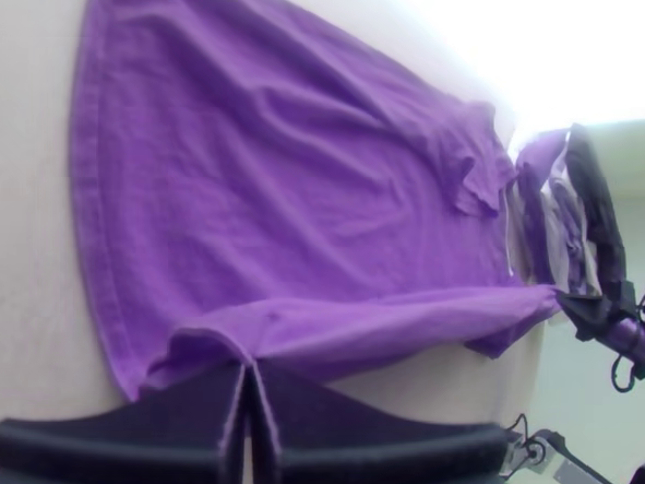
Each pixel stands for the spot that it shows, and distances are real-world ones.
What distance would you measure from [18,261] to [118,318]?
6.9 cm

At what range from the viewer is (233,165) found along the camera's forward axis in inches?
9.78

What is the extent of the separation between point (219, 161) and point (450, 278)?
1.017 ft

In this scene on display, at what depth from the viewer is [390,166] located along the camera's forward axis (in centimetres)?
36.5

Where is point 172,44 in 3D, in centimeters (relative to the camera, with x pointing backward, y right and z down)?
(-22.1, -9.6, -14.0)

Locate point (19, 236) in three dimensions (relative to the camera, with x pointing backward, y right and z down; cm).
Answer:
(-15.8, -16.5, -0.6)

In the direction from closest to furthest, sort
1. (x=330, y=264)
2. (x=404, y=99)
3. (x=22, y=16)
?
(x=22, y=16) → (x=330, y=264) → (x=404, y=99)

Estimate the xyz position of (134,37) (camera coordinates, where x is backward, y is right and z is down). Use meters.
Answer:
(-0.205, -0.118, -0.142)

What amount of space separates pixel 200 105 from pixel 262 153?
2.24 inches

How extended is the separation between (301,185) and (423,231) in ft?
0.561

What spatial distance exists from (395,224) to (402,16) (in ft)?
0.946

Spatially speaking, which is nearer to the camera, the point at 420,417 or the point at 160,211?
the point at 160,211

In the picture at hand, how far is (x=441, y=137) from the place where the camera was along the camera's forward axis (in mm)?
413

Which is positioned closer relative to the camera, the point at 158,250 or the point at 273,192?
the point at 158,250

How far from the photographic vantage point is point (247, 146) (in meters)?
0.257

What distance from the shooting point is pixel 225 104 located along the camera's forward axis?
0.809 ft

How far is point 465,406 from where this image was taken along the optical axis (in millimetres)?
479

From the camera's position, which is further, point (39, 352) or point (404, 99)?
point (404, 99)

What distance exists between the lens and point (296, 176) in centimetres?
28.4

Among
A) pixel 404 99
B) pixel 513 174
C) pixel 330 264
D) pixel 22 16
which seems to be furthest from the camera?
pixel 513 174

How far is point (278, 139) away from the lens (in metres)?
0.276

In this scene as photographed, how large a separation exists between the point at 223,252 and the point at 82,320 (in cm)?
10.0

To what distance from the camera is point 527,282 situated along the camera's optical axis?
65.1cm
